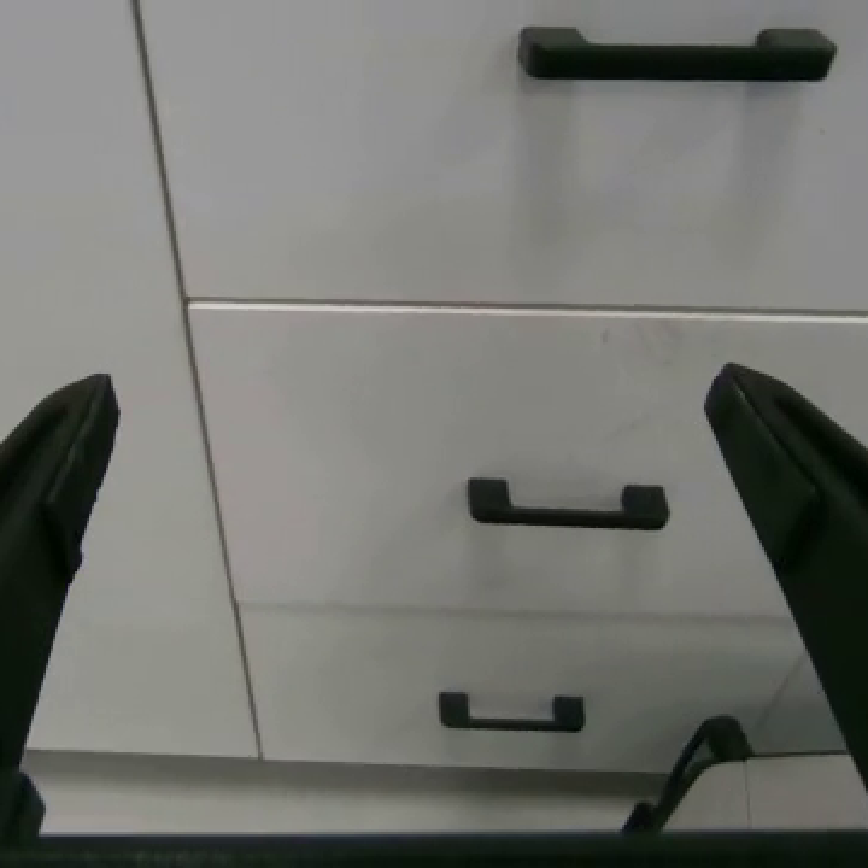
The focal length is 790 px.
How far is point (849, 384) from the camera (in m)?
0.355
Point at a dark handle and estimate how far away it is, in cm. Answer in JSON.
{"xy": [456, 719], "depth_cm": 52.2}
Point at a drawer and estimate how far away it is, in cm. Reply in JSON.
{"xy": [372, 406], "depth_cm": 36.8}
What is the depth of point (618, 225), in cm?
30.8
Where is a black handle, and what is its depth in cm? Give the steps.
Location: (789, 56)
Endpoints: (519, 53), (832, 56)
Apparent size = √((832 - 519)² + (56 - 53)²) = 313 px
True size ≈ 10.1 cm
Depth = focal length · true size / apparent size = 790 · 10.1 / 313 = 25.5 cm
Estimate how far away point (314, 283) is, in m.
0.328
